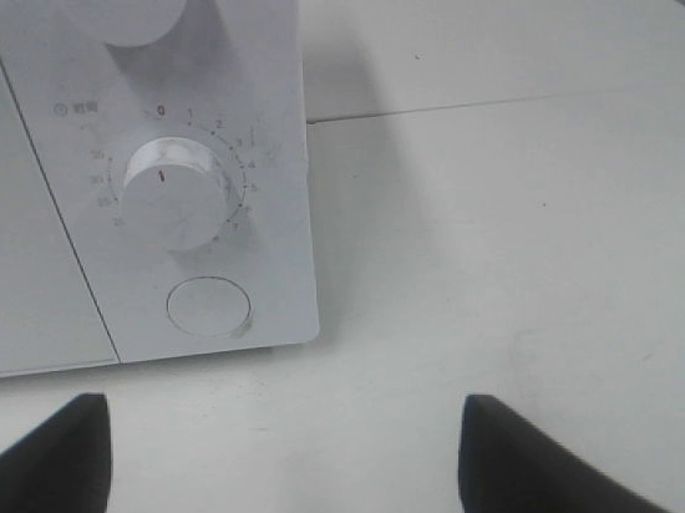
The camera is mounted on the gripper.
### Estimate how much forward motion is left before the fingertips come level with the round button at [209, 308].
Roughly 0.142 m

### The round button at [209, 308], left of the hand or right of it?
Left

